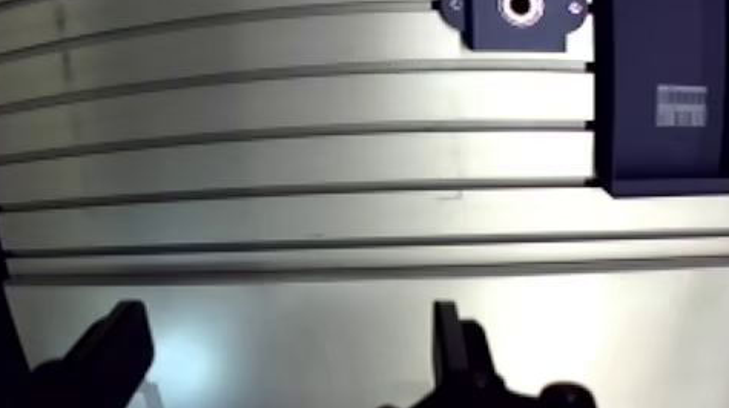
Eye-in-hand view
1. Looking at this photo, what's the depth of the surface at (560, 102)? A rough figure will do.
46 centimetres
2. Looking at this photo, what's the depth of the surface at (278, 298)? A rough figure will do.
52 centimetres
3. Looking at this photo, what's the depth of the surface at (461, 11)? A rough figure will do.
44 centimetres
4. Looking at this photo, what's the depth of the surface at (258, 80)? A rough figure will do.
47 centimetres
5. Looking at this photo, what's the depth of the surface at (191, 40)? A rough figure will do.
47 centimetres
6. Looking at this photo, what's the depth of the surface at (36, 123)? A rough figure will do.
49 centimetres
